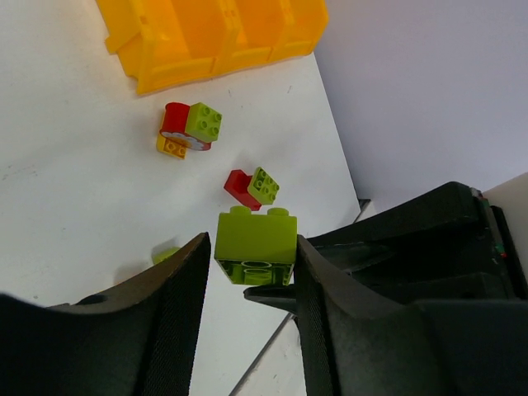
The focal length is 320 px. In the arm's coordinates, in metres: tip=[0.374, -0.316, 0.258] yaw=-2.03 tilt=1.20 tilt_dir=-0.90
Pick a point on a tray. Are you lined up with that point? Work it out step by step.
Tray: pixel (165, 74)
Where the gripper would land if lowered straight down: (73, 235)
Offset right in the picture: about 0.064 m
Offset up in the picture: about 0.178 m
Picture right, in the arm's axes = (cos(yaw), sin(yaw)) = (cos(-2.03), sin(-2.03)) = (-0.443, -0.896)
Picture up, in the arm's axes = (-sin(yaw), cos(yaw)) = (0.896, -0.443)
Move = offset right * picture right + offset up * picture up = 0.064 * (-0.443, -0.896) + 0.178 * (0.896, -0.443) = (0.131, -0.136) m
New position = tip + move = (0.374, -0.316) + (0.131, -0.136) = (0.505, -0.452) m
Length of the move = sqrt(0.131^2 + (-0.136)^2) = 0.189 m
Lined up (within 0.02 m)? 0.189 >= 0.02, so no
